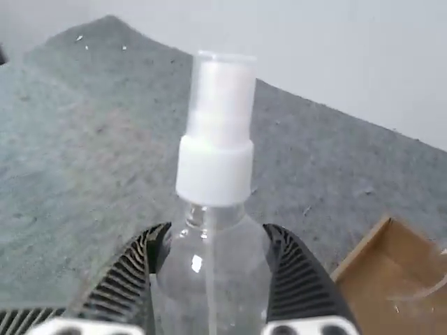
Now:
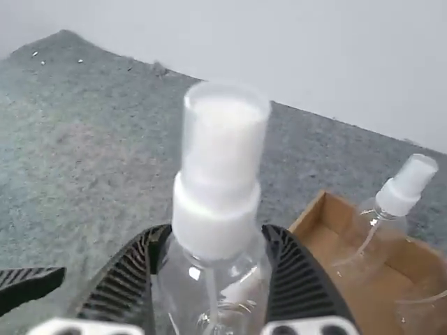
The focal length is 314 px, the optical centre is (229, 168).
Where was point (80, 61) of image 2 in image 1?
[124, 48]
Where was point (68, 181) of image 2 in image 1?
[106, 175]
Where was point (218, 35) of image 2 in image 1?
[273, 30]
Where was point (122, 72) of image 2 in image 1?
[166, 63]
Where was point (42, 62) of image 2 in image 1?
[86, 47]
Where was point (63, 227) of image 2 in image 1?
[98, 224]
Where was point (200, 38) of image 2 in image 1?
[253, 31]
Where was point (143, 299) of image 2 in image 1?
on the gripper
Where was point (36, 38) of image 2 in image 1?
[81, 21]
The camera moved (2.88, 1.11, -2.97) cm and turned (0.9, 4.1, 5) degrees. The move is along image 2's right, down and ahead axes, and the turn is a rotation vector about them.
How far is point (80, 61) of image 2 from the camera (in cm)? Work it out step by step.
Same point in image 1: (124, 48)
Lens distortion: small
Corrected for the turn = (124, 48) rotated by (-0.9, -4.1, -5) degrees = (89, 61)
Disparity in x = 89 − 80 = 9 px, too small to triangulate
Depth ≈ 58.4 cm
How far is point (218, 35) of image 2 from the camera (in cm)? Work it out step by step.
Same point in image 1: (273, 30)
Lens distortion: small
Corrected for the turn = (273, 30) rotated by (-0.9, -4.1, -5) degrees = (238, 34)
Disparity in x = 238 − 218 = 20 px
Pixels from centre = 238 − 229 = 9 px
Depth = (focal length × move right − pixels from centre × move ahead) ÷ disparity = (314 × 2.88 − 9 × (-2.97)) ÷ 20 = (904.32 − (-26.73)) ÷ 20 = 931.05 ÷ 20 = 46.6 cm
